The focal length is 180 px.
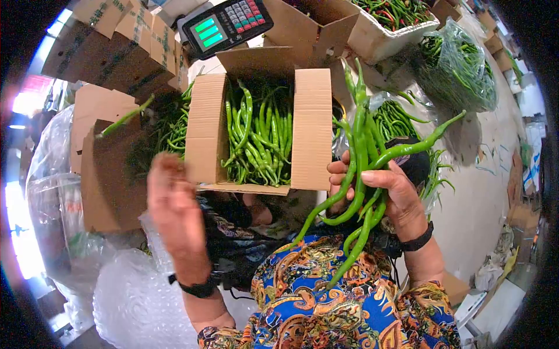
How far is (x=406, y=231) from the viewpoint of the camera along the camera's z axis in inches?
9.19

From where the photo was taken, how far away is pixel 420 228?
0.223 metres

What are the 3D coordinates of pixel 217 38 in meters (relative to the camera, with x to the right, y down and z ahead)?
(-0.179, -0.396, 0.369)

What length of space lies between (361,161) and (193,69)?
896 mm

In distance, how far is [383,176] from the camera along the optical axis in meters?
0.199

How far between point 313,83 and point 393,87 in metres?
0.555

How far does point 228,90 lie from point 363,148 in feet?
1.184

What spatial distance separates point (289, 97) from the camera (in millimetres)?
419

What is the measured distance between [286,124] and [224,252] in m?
0.331

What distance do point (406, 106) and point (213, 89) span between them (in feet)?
2.501

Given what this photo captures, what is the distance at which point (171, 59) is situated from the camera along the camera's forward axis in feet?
1.635

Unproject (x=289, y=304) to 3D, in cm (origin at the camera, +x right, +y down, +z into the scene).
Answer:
(1.5, 20.9, 24.0)

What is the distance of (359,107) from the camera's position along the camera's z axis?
191mm

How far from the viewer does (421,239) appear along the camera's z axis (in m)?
0.227

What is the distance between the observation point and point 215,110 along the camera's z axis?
396mm

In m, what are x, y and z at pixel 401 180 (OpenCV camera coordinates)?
(0.158, 0.004, 0.194)

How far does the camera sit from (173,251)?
0.198 meters
